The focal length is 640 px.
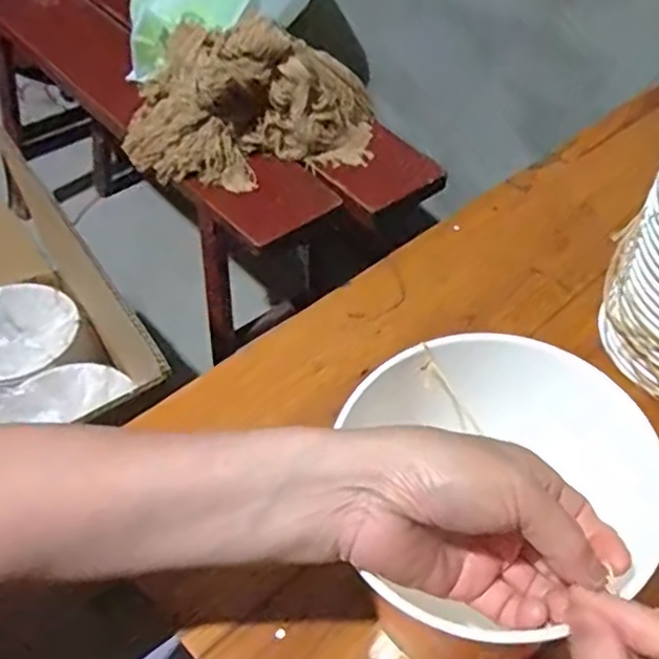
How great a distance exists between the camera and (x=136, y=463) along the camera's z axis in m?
0.26

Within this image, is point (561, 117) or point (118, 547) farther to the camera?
point (561, 117)

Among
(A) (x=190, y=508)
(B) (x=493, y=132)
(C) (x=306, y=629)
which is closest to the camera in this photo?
(A) (x=190, y=508)

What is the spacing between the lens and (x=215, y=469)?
25.2 cm

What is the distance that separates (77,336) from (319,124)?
1.506 ft

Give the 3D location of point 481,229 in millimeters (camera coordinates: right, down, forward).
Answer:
(148, -94, 610)

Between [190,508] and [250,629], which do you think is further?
[250,629]

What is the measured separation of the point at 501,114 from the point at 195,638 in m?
1.00

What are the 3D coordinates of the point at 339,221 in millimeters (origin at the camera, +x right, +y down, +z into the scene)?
(21, -155, 973)

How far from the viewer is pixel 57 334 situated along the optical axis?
0.89 meters

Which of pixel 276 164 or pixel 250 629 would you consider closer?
pixel 250 629

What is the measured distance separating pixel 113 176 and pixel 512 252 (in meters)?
1.38

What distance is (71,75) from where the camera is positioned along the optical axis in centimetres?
155.0

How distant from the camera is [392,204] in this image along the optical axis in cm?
98.6

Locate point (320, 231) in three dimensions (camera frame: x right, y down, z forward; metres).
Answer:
(-0.007, -0.143, 0.989)

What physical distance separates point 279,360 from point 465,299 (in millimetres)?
169

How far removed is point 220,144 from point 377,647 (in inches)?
30.88

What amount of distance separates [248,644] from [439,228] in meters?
0.41

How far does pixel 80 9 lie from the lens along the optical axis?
1.45 meters

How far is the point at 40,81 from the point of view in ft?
6.25

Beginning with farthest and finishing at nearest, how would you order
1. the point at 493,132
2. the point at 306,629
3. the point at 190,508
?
the point at 493,132 → the point at 306,629 → the point at 190,508

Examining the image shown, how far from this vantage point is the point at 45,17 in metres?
1.42

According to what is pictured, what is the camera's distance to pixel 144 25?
44.30 inches
